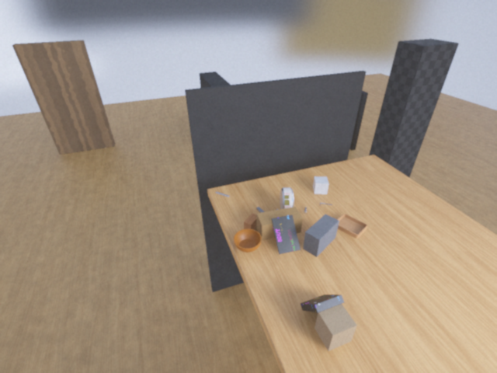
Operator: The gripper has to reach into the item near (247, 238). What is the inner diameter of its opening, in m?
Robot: ~0.08 meters.
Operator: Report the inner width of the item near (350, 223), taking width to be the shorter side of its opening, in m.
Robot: ~0.06 meters.
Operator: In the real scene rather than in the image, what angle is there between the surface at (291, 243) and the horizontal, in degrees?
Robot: ~42 degrees.
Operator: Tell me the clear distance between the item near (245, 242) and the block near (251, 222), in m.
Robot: ~0.02 meters.
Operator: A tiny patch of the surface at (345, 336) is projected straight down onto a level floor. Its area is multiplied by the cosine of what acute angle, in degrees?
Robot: ~90 degrees.
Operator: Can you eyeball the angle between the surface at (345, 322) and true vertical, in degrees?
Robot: ~90 degrees.
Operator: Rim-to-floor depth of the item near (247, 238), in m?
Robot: ~0.03 meters.
